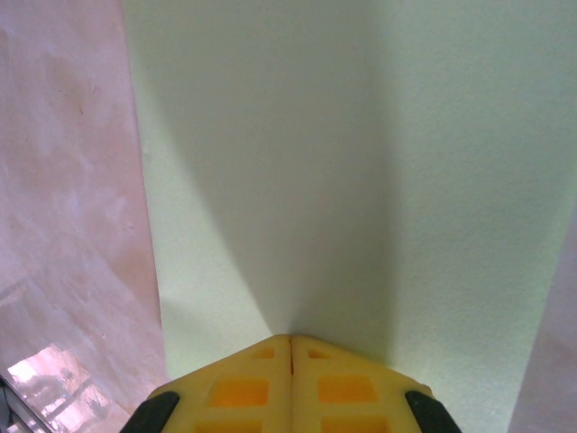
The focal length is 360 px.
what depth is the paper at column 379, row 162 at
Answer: Roughly 6.7 centimeters.
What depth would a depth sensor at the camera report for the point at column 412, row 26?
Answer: Roughly 5.7 centimeters.
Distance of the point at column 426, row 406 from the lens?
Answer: Roughly 5.9 centimeters.
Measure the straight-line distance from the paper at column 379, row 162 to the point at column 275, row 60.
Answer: Roughly 3.0 centimeters.
